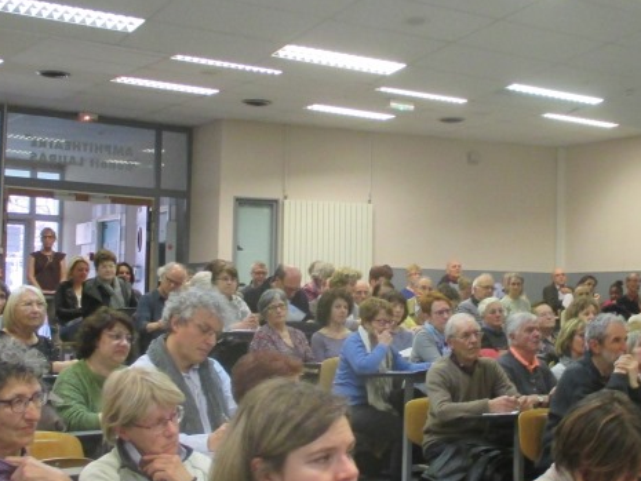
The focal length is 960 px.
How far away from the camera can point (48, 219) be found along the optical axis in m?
12.2

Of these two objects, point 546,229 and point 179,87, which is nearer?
point 179,87

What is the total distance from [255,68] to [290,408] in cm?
793

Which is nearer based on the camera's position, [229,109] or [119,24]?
[119,24]

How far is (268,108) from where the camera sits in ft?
37.2

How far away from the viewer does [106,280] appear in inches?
324

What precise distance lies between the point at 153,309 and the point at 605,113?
5758mm

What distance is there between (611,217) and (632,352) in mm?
9348

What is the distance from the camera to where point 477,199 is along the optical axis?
13688 mm

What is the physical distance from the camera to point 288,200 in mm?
12432

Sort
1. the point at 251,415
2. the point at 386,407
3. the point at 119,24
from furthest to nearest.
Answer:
the point at 119,24, the point at 386,407, the point at 251,415

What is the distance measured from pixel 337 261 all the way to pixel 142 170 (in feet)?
9.06

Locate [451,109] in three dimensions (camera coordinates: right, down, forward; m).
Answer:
(1.53, -1.52, 11.16)

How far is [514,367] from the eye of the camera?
5.27m

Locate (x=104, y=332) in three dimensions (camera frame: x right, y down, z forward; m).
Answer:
(-0.91, 0.39, 4.10)

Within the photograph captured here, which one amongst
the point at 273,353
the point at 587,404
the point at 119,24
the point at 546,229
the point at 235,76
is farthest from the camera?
the point at 546,229

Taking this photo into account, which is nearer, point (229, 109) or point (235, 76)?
point (235, 76)

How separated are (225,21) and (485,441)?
4315mm

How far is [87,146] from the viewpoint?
12201 mm

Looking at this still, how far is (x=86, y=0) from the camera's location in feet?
24.1

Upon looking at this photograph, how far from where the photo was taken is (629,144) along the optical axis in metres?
13.3

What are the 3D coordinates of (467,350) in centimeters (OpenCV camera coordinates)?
(77, 58, 495)

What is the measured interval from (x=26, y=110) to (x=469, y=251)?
6.17 metres
